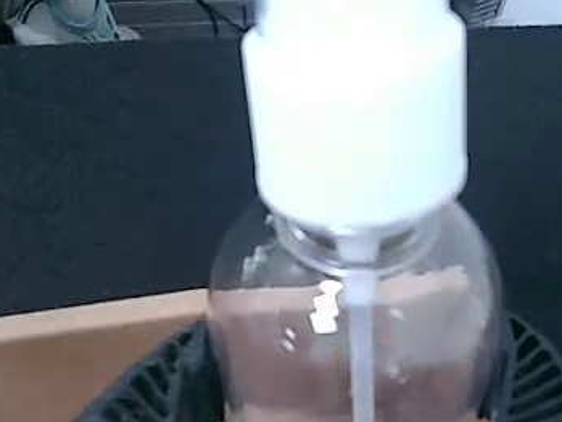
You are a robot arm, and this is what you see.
What's the distance between the cardboard box at (4, 363) and pixel (548, 372) (centimeters)?
Best guess: 11.3cm.
How far does the camera sit from the cardboard box at (4, 363) (centimeters)?
16.0cm from the camera.
Depth reading at pixel (153, 306) (centimeters)?
Roughly 16.5cm from the viewpoint.
Which of the two, pixel (548, 277) or pixel (87, 153), is further from the camera?
Pixel (87, 153), by depth.
Let me know the depth of pixel (157, 111). Answer in centimeters.
Somewhere near 26.8cm.
Work out how far pixel (548, 372) is from the camera's viewpoint. Answer in centimeters.
That's 11.0cm.
i need the depth for pixel (107, 213)
Answer in centimeters.
I'd say 24.0cm.
Distance of pixel (548, 107) from camera < 10cm?
No.
